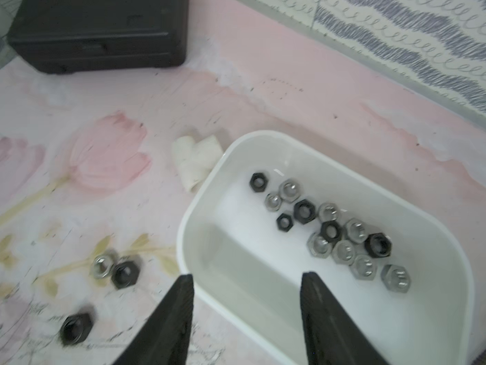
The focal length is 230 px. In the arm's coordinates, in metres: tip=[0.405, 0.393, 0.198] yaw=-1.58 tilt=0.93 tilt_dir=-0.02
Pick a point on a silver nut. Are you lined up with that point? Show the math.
Silver nut: pixel (397, 279)
Going straight down, the gripper lands at: (242, 282)
Error right in the picture ≈ 0.172 m
Error up in the picture ≈ 0.005 m
Picture right, in the arm's axes = (cos(yaw), sin(yaw)) = (cos(-1.58), sin(-1.58)) = (-0.009, -1.000)
Picture up, in the arm's axes = (-sin(yaw), cos(yaw)) = (1.000, -0.009)
Move = error right × picture right + error up × picture up = 0.172 × (-0.009, -1.000) + 0.005 × (1.000, -0.009) = (0.003, -0.172) m
New position = tip + move = (0.405, 0.393) + (0.003, -0.172) = (0.408, 0.221) m
Distance to move = √(0.003² + (-0.172)²) = 0.172 m
Lined up (within 0.02 m)? 0.172 ≥ 0.02, so no
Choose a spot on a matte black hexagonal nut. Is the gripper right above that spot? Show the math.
Matte black hexagonal nut: pixel (76, 327)
Going straight down, the gripper lands at: (242, 282)
Error right in the picture ≈ -0.173 m
Error up in the picture ≈ -0.042 m
Picture right, in the arm's axes = (cos(yaw), sin(yaw)) = (cos(-1.58), sin(-1.58)) = (-0.009, -1.000)
Picture up, in the arm's axes = (-sin(yaw), cos(yaw)) = (1.000, -0.009)
Move = error right × picture right + error up × picture up = -0.173 × (-0.009, -1.000) + (-0.042) × (1.000, -0.009) = (-0.040, 0.173) m
New position = tip + move = (0.405, 0.393) + (-0.040, 0.173) = (0.365, 0.566) m
Distance to move = √((-0.040)² + 0.173²) = 0.178 m
Lined up (within 0.02 m)? 0.178 ≥ 0.02, so no
